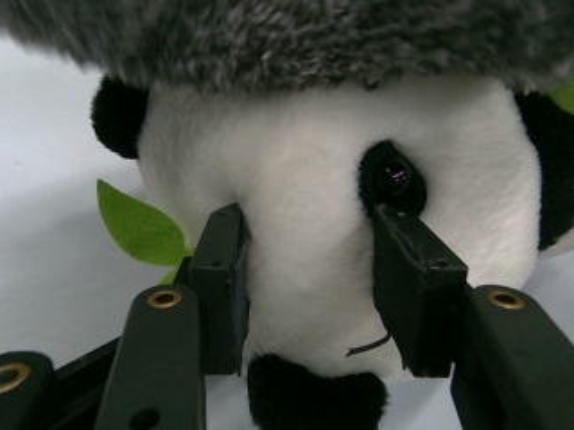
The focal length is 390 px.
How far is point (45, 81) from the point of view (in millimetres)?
195

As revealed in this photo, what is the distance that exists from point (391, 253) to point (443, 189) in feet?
0.080

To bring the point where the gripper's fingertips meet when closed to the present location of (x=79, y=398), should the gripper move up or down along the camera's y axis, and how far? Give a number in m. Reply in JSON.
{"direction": "down", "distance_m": 0.022}

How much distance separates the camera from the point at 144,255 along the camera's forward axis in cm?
13.6

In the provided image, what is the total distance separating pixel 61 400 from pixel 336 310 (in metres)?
0.066

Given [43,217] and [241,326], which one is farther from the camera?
[43,217]

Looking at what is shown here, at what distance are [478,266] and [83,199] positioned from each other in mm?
155

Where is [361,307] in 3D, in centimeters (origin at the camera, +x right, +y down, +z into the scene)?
(1.9, 2.3, 9.8)

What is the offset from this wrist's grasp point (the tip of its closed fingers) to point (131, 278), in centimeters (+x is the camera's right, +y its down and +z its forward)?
(-7.0, 1.8, 4.2)

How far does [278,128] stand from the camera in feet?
0.341

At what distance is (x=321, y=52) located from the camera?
8.7cm

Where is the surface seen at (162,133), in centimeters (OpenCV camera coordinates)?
(-3.9, -2.6, 12.1)

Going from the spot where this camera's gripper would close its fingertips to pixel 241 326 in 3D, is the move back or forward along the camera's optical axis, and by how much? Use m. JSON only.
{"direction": "back", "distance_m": 0.030}

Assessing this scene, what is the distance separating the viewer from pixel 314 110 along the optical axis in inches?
3.99

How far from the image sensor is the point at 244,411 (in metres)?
0.143

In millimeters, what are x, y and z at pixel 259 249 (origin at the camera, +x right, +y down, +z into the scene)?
(-8, 9, 105)

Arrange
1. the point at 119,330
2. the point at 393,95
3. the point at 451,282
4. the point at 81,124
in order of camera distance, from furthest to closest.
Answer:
the point at 81,124 > the point at 119,330 > the point at 393,95 > the point at 451,282

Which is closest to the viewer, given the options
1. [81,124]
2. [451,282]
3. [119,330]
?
[451,282]

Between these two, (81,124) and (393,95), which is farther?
(81,124)

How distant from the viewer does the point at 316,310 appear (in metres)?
0.112

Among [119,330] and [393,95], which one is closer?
[393,95]

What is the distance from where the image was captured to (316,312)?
0.112 meters

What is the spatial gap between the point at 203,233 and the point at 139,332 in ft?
0.094

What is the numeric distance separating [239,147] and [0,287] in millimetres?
107

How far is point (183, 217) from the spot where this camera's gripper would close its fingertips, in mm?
45

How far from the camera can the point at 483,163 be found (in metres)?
0.102
